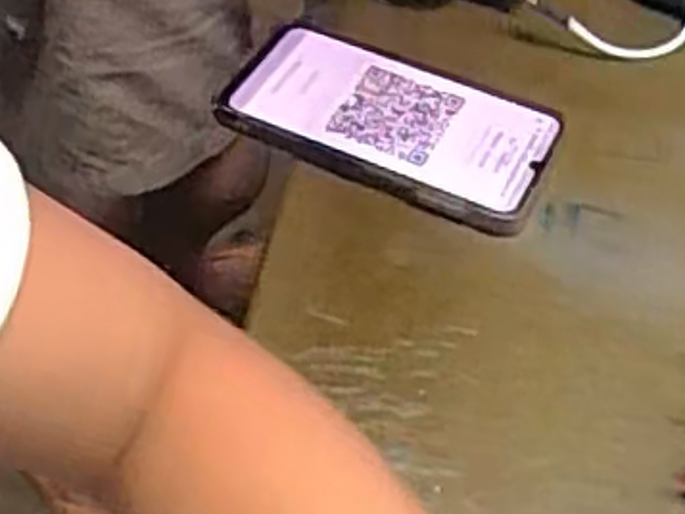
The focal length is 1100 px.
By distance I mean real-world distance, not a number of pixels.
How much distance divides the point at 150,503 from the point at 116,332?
52mm

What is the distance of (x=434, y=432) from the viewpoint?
1.424 feet

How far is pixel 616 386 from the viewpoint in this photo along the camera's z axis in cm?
44.6

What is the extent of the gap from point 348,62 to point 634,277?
0.586 feet

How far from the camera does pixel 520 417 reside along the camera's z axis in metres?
0.437

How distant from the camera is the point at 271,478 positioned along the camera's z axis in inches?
12.73

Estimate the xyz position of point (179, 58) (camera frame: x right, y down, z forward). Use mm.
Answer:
(-98, -120, 665)

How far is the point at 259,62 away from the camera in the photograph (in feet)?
1.786

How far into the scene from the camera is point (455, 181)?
0.500m

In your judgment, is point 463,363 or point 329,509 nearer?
point 329,509

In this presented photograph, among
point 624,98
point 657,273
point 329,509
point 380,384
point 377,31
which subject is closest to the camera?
point 329,509

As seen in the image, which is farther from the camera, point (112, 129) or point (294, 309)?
point (112, 129)

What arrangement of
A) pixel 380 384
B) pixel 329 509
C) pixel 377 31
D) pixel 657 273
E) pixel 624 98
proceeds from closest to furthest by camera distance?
pixel 329 509 → pixel 380 384 → pixel 657 273 → pixel 624 98 → pixel 377 31

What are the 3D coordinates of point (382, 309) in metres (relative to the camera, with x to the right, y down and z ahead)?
(0.017, 0.022, 0.469)

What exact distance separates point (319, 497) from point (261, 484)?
0.017 metres

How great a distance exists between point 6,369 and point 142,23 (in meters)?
0.345

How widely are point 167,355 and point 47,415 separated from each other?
0.040 m

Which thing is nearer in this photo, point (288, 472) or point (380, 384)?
point (288, 472)

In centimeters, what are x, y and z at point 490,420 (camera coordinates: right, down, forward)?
(5.8, 6.5, 43.5)

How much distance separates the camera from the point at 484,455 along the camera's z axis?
0.427 metres

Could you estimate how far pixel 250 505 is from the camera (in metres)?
0.325

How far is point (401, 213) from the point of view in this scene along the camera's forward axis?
50.3 cm

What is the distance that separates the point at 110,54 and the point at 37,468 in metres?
0.342
